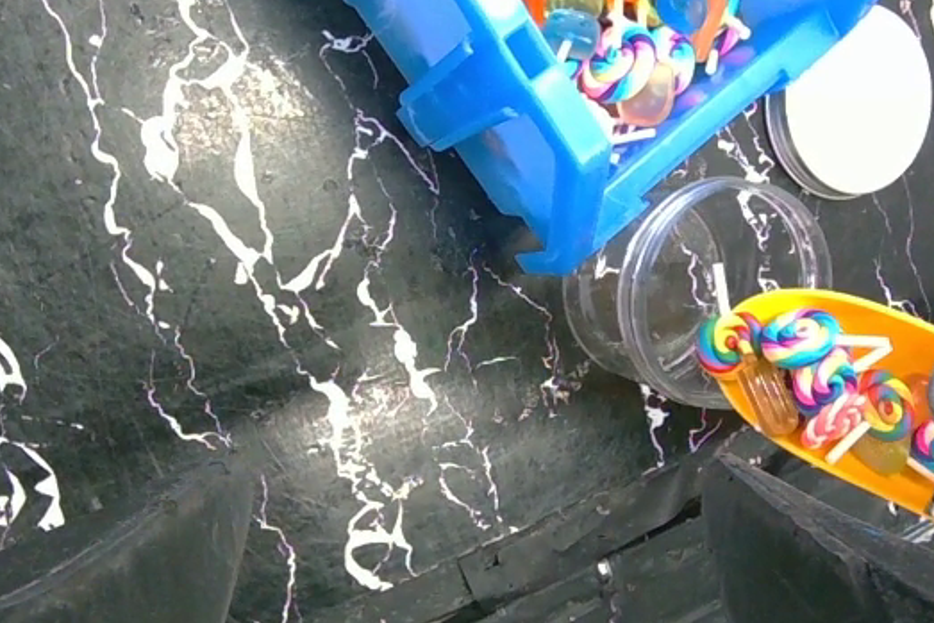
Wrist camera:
The forward distance from the fingertips along the gripper's pointing direction to the blue plastic bin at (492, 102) is 10 cm.
